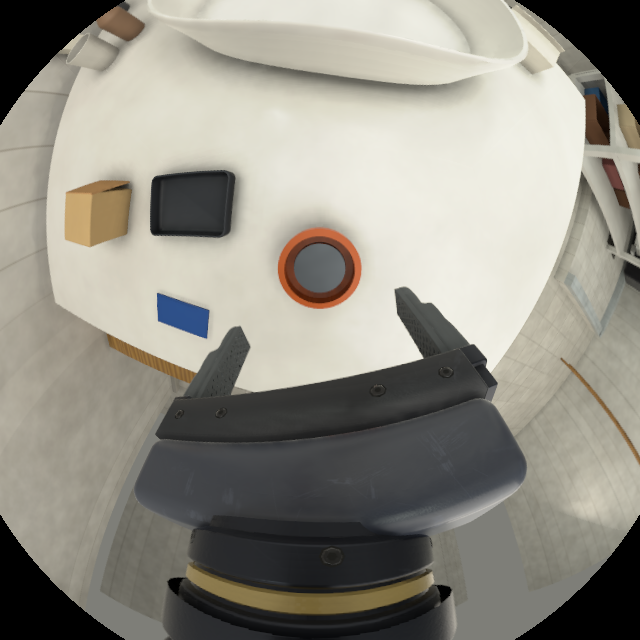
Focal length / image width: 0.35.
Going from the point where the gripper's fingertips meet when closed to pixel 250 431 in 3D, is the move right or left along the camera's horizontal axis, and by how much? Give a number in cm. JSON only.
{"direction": "left", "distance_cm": 1.8}

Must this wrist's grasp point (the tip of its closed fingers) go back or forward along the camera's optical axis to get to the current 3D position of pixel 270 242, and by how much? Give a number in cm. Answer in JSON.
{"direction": "forward", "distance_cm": 13.3}

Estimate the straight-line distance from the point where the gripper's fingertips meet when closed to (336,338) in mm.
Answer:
210

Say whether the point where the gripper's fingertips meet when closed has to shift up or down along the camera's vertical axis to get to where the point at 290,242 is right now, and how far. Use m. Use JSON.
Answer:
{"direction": "up", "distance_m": 0.084}

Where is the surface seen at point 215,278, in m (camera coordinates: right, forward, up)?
(-0.158, 0.313, 0.063)

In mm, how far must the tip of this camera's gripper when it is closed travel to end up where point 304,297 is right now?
122

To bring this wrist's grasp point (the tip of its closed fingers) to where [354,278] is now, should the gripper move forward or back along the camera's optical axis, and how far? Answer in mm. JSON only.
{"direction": "forward", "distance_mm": 97}

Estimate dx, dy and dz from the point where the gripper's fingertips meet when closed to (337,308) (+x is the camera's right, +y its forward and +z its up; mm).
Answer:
(28, 180, 17)

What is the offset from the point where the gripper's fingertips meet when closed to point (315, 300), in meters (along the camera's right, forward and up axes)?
(-0.004, 0.120, 0.024)

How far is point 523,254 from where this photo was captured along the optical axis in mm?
277

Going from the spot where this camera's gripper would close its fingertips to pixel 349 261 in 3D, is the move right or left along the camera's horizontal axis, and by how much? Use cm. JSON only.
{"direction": "right", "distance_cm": 3.7}

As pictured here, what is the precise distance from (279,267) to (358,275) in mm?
91

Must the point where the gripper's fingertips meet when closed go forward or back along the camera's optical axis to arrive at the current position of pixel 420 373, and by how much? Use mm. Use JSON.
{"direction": "back", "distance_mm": 96}

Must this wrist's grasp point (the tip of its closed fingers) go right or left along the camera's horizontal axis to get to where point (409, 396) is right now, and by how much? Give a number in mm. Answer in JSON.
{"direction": "right", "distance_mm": 25}

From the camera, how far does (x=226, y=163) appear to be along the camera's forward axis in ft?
0.762

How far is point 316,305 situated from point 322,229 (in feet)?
0.296

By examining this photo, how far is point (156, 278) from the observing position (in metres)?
0.310

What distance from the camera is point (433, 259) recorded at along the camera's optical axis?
29.5cm

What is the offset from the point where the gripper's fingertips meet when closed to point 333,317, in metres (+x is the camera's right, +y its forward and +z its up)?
(0.022, 0.187, 0.004)

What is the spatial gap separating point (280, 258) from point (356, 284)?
9.2 cm
